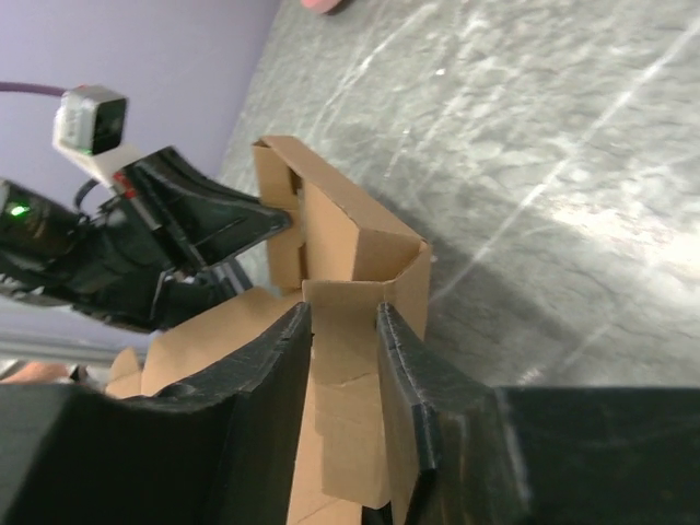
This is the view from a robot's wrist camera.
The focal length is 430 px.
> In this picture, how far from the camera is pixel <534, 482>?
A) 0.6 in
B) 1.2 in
B)
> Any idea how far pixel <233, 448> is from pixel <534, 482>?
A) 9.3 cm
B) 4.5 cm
B)
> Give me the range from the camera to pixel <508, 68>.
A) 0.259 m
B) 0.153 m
A)
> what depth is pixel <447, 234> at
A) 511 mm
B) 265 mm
B)
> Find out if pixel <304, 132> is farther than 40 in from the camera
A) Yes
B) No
B)
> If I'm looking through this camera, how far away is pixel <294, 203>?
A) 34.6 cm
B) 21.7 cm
A)
